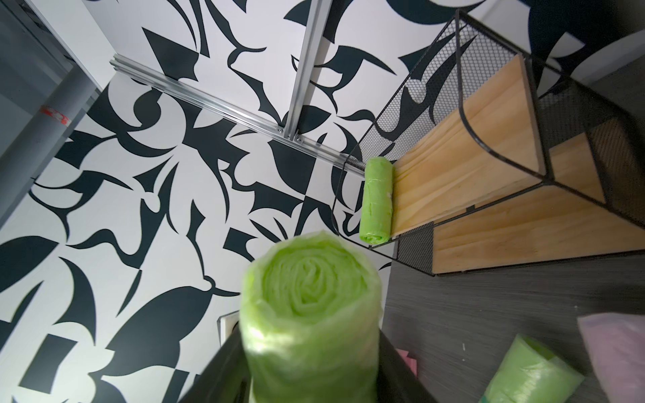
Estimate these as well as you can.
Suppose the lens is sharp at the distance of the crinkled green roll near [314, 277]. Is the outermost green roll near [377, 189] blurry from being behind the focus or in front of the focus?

behind the focus

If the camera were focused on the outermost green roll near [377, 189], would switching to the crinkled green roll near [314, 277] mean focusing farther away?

no

